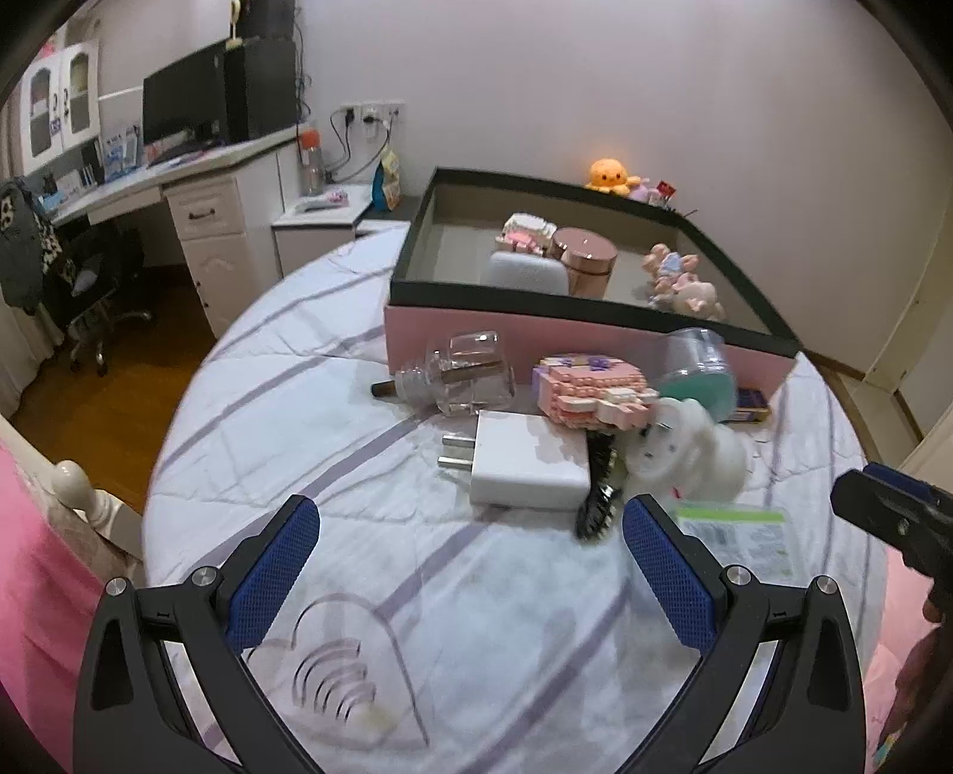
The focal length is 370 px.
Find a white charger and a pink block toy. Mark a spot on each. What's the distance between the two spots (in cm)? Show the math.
White charger: at (528, 461), depth ≈ 14.6 cm
Pink block toy: at (581, 390), depth ≈ 14.4 cm
Offset across the image ≈ 3.6 cm
Depth offset = 14.6 - 14.4 = 0.2 cm
Total distance = sqrt(offset across the image^2 + depth offset^2) = sqrt(3.6^2 + 0.2^2) = 3.6 cm
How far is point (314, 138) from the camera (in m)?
0.996
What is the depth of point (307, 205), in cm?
105.3
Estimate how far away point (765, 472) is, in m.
0.170
